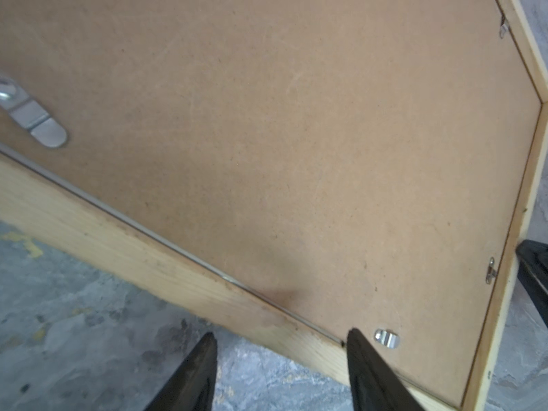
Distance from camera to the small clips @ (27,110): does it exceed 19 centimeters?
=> No.
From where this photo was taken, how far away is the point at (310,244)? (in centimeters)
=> Around 12.1 centimeters.
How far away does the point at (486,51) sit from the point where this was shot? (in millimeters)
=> Around 203 millimeters.
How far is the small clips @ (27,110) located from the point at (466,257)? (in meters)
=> Around 0.270 meters.
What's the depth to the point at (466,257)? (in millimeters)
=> Around 182 millimeters.
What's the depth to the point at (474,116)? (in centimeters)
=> Around 19.3 centimeters.
